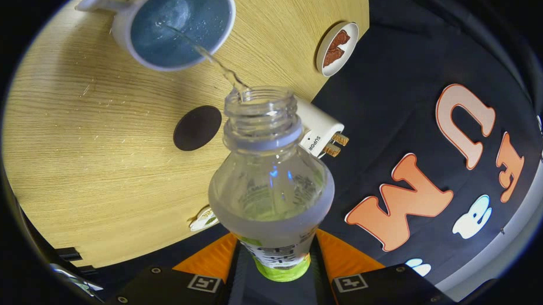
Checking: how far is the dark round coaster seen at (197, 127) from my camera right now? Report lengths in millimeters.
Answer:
approx. 349 millimeters
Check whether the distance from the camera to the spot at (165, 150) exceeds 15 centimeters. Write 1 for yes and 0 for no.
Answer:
1
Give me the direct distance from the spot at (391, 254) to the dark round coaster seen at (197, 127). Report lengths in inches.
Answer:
approx. 32.6 inches
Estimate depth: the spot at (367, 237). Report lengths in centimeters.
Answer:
approx. 58.7 centimeters
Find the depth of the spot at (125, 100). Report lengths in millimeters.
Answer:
approx. 199 millimeters
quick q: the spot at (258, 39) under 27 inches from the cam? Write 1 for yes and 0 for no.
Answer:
1
